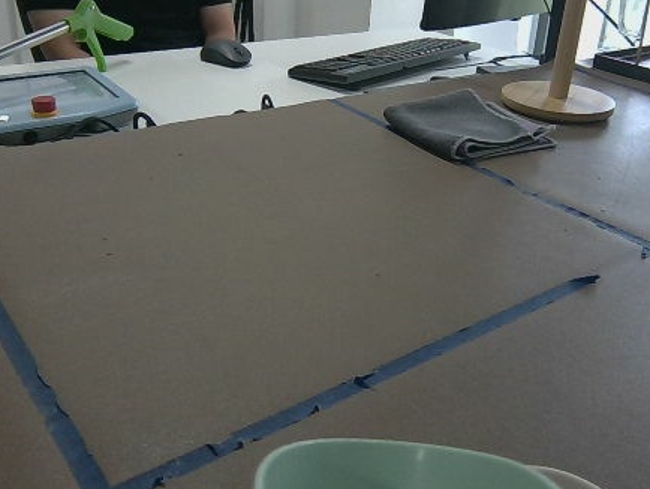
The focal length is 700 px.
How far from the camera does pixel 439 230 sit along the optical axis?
503mm

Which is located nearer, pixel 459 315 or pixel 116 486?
pixel 116 486

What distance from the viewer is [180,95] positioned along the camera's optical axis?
1101 mm

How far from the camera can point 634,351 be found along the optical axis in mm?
380

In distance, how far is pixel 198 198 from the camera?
1.734 feet

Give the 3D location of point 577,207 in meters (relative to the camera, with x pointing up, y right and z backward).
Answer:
(0.029, 0.202, -0.549)

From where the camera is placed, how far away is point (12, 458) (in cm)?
29.6

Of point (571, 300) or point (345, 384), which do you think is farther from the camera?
point (571, 300)

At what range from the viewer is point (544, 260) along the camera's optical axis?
469mm

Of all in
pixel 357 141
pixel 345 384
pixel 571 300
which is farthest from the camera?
pixel 357 141

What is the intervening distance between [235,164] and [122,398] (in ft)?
0.978

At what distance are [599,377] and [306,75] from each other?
37.12 inches

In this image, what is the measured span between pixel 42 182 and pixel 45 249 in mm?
114

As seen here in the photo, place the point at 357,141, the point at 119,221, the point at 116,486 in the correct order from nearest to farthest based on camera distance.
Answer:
the point at 116,486
the point at 119,221
the point at 357,141

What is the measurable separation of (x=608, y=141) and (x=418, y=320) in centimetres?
40.9

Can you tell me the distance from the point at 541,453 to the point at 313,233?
229 millimetres

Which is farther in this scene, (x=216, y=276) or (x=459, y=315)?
(x=216, y=276)

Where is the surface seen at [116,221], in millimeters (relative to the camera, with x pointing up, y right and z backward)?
(16, -145, -490)

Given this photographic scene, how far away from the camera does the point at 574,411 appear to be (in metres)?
0.335

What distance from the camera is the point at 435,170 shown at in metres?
0.606

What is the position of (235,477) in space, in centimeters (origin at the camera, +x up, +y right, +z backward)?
(-9.5, -3.6, -29.2)

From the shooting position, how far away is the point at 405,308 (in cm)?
40.9

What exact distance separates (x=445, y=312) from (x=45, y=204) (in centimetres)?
29.6
